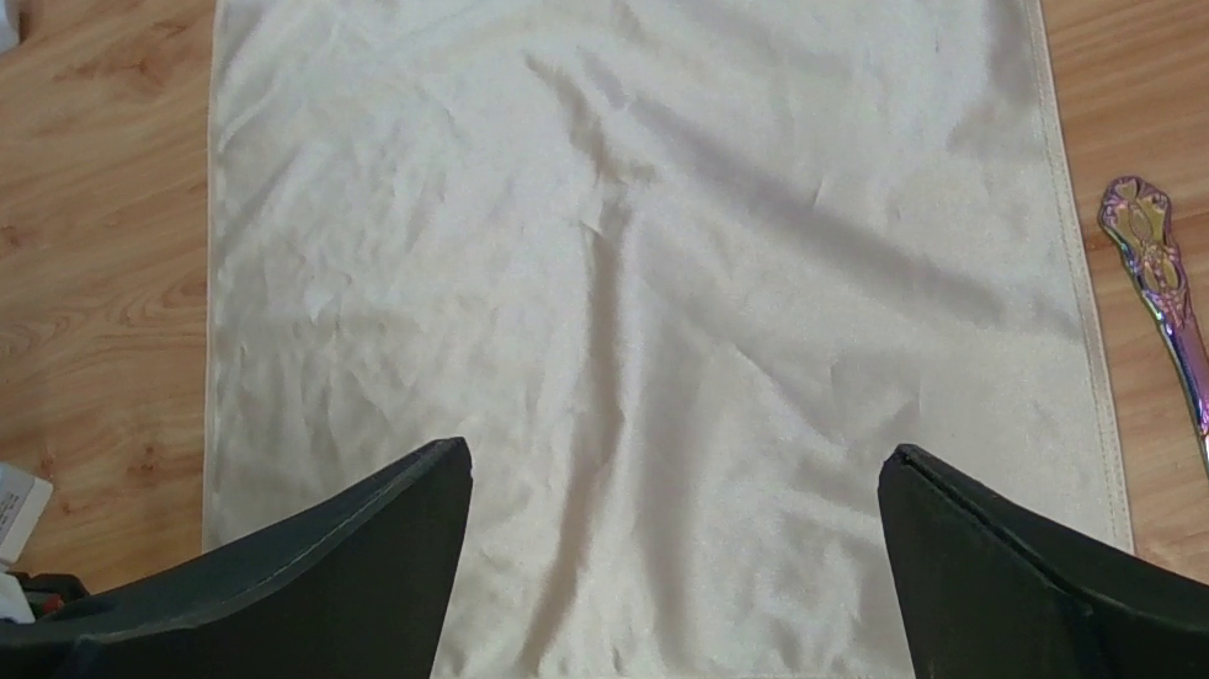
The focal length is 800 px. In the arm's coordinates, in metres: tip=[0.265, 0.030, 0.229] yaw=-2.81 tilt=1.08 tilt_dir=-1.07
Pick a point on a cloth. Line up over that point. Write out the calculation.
Cloth: pixel (648, 238)
Spot straight below the gripper: (831, 485)
Offset right in the image ≈ -0.085 m
Offset up in the image ≈ 0.124 m
Image right, in the arm's axes = (cos(yaw), sin(yaw)) = (cos(-2.81), sin(-2.81)) = (-0.946, -0.326)
Image up, in the arm's axes = (-sin(yaw), cos(yaw)) = (0.326, -0.946)
Move = offset right · image right + offset up · image up = -0.085 · (-0.946, -0.326) + 0.124 · (0.326, -0.946) = (0.121, -0.090) m
Target = tip + move = (0.265, 0.030) + (0.121, -0.090) = (0.386, -0.060) m
Distance to move = √(0.121² + (-0.090)²) = 0.151 m
Already lined up (within 0.02 m)? 0.151 ≥ 0.02, so no
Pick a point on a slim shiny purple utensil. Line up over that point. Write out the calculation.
Slim shiny purple utensil: pixel (1134, 210)
Spot straight below the gripper: (831, 485)
Offset right in the image ≈ 0.130 m
Offset up in the image ≈ 0.110 m
Image right, in the arm's axes = (cos(yaw), sin(yaw)) = (cos(-2.81), sin(-2.81)) = (-0.946, -0.326)
Image up, in the arm's axes = (-sin(yaw), cos(yaw)) = (0.326, -0.946)
Move = offset right · image right + offset up · image up = 0.130 · (-0.946, -0.326) + 0.110 · (0.326, -0.946) = (-0.087, -0.146) m
Target = tip + move = (0.265, 0.030) + (-0.087, -0.146) = (0.178, -0.116) m
Distance to move = √((-0.087)² + (-0.146)²) = 0.170 m
Already lined up (within 0.02 m)? 0.170 ≥ 0.02, so no
